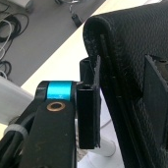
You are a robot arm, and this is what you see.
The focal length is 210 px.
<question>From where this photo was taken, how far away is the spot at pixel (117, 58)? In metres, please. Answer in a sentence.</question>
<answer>Seen from the camera, the spot at pixel (117, 58) lies at a depth of 0.105m.</answer>
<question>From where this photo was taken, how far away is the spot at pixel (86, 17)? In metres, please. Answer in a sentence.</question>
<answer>Seen from the camera, the spot at pixel (86, 17) lies at a depth of 1.192m.</answer>
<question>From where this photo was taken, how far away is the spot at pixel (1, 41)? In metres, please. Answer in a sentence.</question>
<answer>Seen from the camera, the spot at pixel (1, 41) lies at a depth of 1.402m.</answer>
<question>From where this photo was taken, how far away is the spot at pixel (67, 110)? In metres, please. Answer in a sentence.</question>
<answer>Seen from the camera, the spot at pixel (67, 110) lies at a depth of 0.072m.</answer>
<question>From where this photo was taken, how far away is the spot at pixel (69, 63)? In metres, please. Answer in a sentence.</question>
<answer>Seen from the camera, the spot at pixel (69, 63) lies at a depth of 0.374m.</answer>
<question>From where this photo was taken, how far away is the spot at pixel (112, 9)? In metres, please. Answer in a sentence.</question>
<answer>Seen from the camera, the spot at pixel (112, 9) lies at a depth of 0.386m.</answer>
